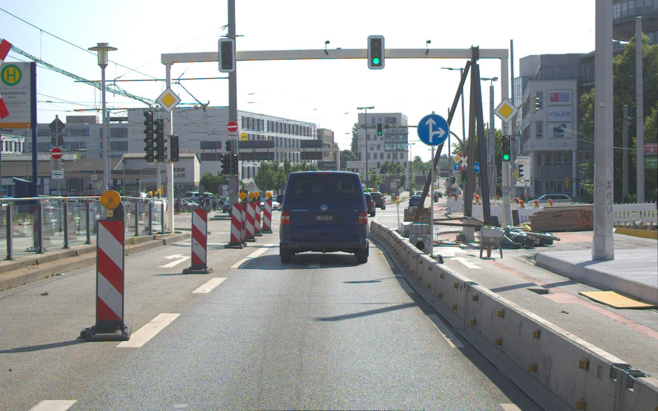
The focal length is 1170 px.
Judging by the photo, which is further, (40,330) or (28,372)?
(40,330)

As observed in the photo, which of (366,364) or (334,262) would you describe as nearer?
(366,364)

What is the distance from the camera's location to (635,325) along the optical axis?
14037 mm

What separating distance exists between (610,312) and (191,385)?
8.05 m

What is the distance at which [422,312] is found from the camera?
1461 cm

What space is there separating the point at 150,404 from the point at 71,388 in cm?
93

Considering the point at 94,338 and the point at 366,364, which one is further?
the point at 94,338

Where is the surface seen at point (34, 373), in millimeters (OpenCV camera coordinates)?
(-2406, 1406, 9676)

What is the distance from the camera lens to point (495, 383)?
9244mm

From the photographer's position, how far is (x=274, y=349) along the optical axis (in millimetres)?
11145

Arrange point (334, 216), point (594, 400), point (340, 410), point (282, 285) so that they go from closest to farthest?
point (594, 400) → point (340, 410) → point (282, 285) → point (334, 216)

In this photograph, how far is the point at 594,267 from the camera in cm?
2074

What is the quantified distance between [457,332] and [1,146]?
207ft

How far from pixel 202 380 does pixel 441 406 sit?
6.95ft

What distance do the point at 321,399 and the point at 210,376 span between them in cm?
139

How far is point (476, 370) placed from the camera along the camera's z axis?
991 cm

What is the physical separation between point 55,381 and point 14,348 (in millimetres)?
2223

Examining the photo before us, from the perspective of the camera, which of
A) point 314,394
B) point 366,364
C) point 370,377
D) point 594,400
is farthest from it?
point 366,364

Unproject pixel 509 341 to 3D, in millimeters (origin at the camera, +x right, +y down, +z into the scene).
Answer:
(1568, 1197, 10110)

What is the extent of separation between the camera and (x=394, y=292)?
17346 mm

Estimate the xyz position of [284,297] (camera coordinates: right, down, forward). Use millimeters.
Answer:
(-590, 1342, 16582)

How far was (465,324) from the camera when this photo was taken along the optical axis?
1304cm

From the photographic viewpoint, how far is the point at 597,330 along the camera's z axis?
1276 cm
